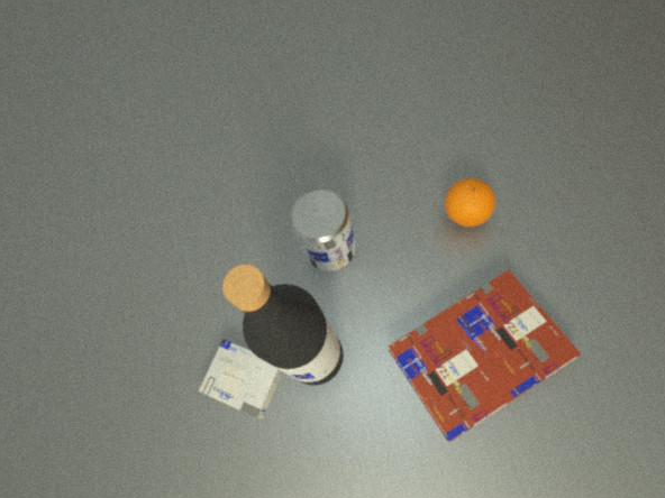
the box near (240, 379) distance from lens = 560 millimetres.
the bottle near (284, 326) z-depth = 371 millimetres.
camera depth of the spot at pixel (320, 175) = 693 millimetres.
